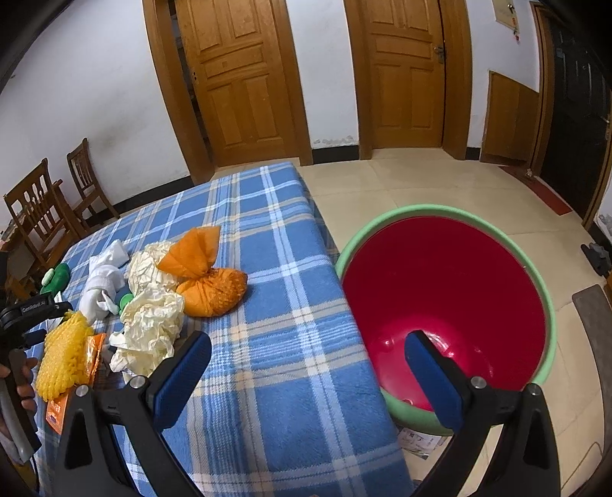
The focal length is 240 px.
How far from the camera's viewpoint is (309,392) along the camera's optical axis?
124 mm

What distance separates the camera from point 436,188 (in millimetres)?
1260

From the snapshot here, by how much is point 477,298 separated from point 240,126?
1.992 meters

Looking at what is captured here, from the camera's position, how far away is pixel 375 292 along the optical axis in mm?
323

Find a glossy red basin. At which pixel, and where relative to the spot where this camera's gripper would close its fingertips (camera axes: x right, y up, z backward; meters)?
(440, 283), offset (0.202, 0.010, -0.186)

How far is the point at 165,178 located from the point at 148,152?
11.46 inches

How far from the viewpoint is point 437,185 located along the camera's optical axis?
128.9cm

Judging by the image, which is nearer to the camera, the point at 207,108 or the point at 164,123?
the point at 164,123

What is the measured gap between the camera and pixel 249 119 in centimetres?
160.0

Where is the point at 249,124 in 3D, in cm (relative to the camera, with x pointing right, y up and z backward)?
(-46.3, 115.5, -163.0)

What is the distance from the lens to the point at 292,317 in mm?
163

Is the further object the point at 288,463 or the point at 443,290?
the point at 443,290

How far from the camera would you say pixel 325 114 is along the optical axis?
1.377 metres

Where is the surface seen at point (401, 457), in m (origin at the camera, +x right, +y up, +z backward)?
(0.052, -0.105, -0.089)

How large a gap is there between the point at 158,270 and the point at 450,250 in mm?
329

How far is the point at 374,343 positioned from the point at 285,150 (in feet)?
5.868

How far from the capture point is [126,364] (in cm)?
11.1
